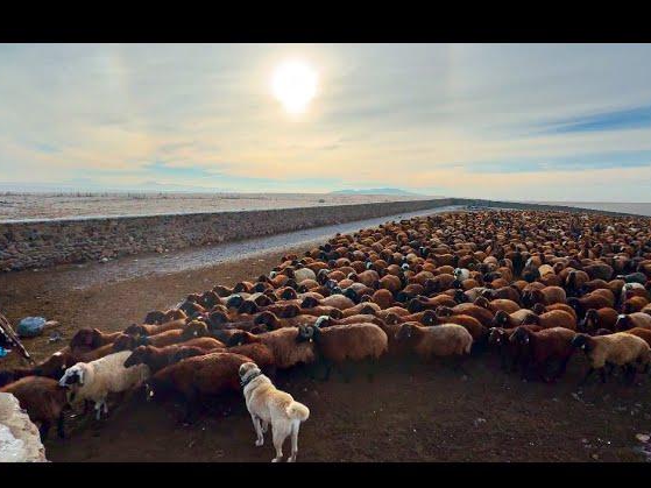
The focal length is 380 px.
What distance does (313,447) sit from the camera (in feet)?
19.6

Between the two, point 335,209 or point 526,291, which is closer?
point 526,291

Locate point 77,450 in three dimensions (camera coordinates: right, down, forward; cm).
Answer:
(-389, 325, 611)

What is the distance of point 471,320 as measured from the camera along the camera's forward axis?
8744mm

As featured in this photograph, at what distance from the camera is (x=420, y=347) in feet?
26.9

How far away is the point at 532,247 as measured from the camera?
1945 cm

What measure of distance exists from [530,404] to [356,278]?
7.29m

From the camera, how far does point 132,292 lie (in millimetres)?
14266

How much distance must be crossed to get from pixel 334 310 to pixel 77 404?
220 inches

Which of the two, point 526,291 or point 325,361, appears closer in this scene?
point 325,361

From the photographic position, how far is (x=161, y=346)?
27.0 feet

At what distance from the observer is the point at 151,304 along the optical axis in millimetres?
13093

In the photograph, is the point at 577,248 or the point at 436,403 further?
the point at 577,248

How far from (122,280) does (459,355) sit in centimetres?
1359

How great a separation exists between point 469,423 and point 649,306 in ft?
23.1

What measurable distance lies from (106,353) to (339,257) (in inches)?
434

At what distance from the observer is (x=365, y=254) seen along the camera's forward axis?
17.1 m

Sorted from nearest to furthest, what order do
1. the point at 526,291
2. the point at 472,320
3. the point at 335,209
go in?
the point at 472,320 < the point at 526,291 < the point at 335,209

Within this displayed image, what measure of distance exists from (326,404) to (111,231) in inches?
662

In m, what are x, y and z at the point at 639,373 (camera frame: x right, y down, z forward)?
(6.77, 2.78, 7.85)

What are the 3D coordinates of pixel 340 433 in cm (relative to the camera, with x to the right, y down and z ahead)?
(26, 317, 629)

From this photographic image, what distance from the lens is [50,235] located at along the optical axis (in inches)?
691

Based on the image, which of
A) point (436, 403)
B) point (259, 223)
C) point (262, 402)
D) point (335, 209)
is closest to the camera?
point (262, 402)
